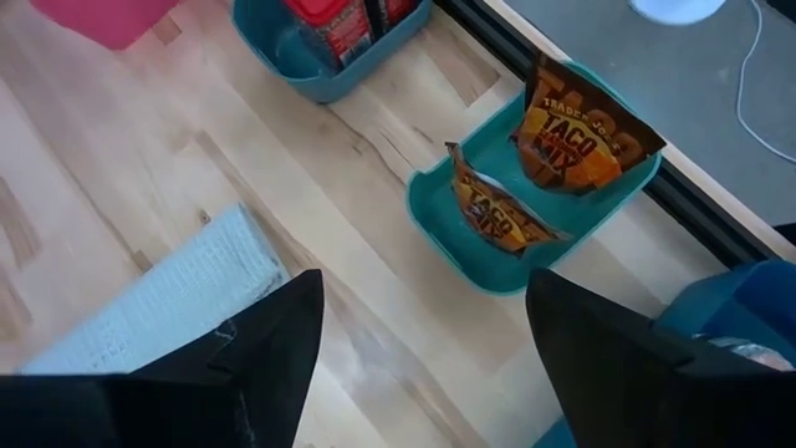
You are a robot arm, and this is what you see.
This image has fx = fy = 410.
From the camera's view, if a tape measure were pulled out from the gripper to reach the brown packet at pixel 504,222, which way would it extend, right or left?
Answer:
right
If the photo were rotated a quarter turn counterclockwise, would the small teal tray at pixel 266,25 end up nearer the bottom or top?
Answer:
bottom
